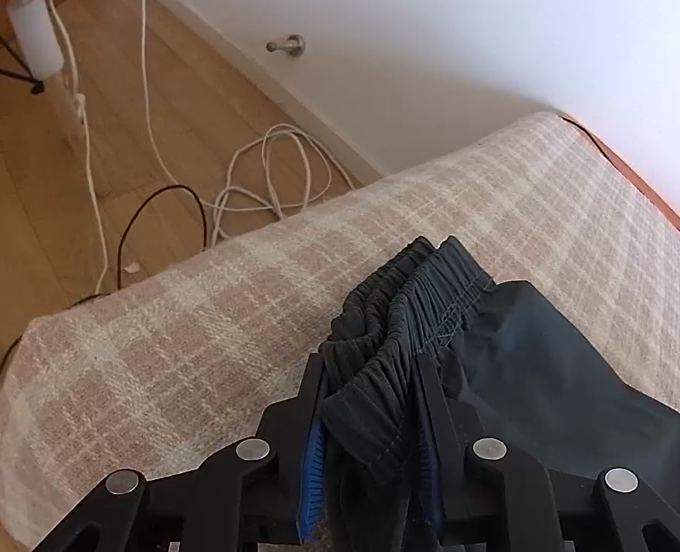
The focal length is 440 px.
Give the depth of the spot at (431, 435) relative to the camera.
=> Somewhere near 8 cm.
How far does the spot at (198, 421) lie from the point of view of this shot?
=> It's about 12 cm away.
Which is further into the scene, the spot at (25, 401) or the spot at (478, 124)?
=> I think the spot at (478, 124).
For this image, determine the depth of the spot at (323, 540).
=> About 11 cm.
what is distance between the spot at (323, 540) and the spot at (198, 421)
=> Close to 5 cm.
Estimate the distance that separates the spot at (298, 466) and the spot at (25, 401).
=> Somewhere around 10 cm.
